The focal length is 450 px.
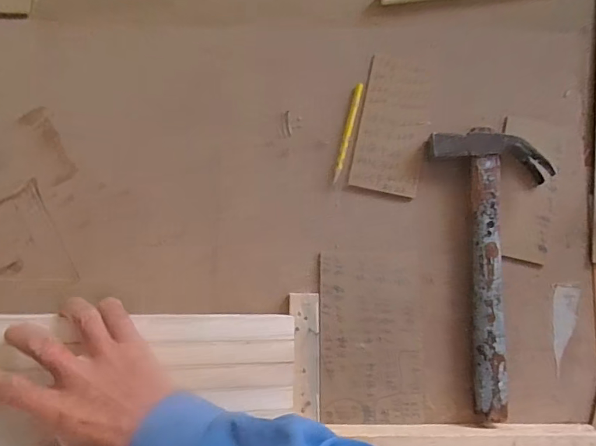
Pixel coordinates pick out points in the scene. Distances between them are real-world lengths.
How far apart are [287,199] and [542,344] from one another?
306 millimetres

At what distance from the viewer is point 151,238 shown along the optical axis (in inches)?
18.66

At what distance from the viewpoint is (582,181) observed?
18.82 inches

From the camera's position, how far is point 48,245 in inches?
18.43

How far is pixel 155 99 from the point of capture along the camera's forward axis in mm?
490

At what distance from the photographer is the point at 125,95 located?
0.491 meters

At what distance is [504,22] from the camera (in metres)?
0.501

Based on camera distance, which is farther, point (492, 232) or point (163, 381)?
point (492, 232)

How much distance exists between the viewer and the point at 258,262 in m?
0.469

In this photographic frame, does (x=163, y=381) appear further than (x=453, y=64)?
No

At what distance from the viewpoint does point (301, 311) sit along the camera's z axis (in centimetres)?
45.5

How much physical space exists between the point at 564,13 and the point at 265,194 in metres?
0.388

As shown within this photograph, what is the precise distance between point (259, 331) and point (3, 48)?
0.424 m

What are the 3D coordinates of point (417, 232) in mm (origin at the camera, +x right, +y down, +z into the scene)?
(126, 10, 472)

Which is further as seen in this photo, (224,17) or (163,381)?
(224,17)

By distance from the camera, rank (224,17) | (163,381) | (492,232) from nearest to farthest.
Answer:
(163,381) < (492,232) < (224,17)

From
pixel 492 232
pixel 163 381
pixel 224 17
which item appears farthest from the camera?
pixel 224 17

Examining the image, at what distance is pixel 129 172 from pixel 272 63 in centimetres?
19.7

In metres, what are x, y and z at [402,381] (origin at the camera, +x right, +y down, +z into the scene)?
(0.106, 0.162, 0.455)

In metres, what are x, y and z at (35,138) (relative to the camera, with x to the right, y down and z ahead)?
(-0.286, -0.092, 0.485)

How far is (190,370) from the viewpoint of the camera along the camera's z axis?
1.285 ft

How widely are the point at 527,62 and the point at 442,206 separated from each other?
0.192m

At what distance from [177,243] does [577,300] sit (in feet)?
1.395
